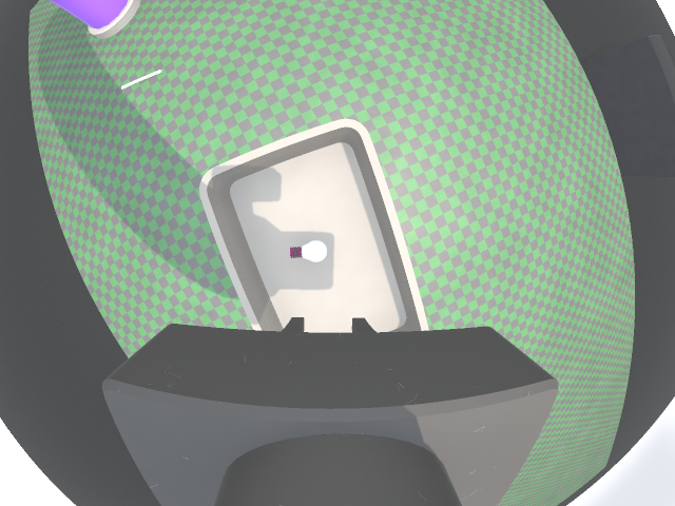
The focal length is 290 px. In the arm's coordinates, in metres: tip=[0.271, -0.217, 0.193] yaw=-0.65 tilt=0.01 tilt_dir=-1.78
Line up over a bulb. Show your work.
Bulb: pixel (310, 251)
Going straight down, the gripper lands at: (325, 259)
Error right in the image ~ -0.015 m
Error up in the image ~ 0.013 m
Image right, in the arm's axes = (cos(yaw), sin(yaw)) = (cos(-0.65), sin(-0.65)) = (0.796, -0.605)
Image up, in the arm's axes = (-sin(yaw), cos(yaw)) = (0.605, 0.796)
Move = error right * image right + error up * image up = -0.015 * (0.796, -0.605) + 0.013 * (0.605, 0.796) = (-0.004, 0.019) m
New position = tip + move = (0.271, -0.217) + (-0.004, 0.019) = (0.267, -0.198) m
Distance to move = sqrt((-0.004)**2 + 0.019**2) = 0.019 m
Lined up already (within 0.02 m)? 0.019 < 0.02, so yes
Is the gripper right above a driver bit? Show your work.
Driver bit: pixel (141, 79)
Going straight down, the gripper lands at: (325, 259)
Error right in the image ~ -0.234 m
Error up in the image ~ 0.218 m
Image right, in the arm's axes = (cos(yaw), sin(yaw)) = (cos(-0.65), sin(-0.65)) = (0.796, -0.605)
Image up, in the arm's axes = (-sin(yaw), cos(yaw)) = (0.605, 0.796)
Move = error right * image right + error up * image up = -0.234 * (0.796, -0.605) + 0.218 * (0.605, 0.796) = (-0.054, 0.315) m
New position = tip + move = (0.271, -0.217) + (-0.054, 0.315) = (0.217, 0.098) m
Distance to move = sqrt((-0.054)**2 + 0.315**2) = 0.320 m
Lined up (within 0.02 m)? 0.320 >= 0.02, so no
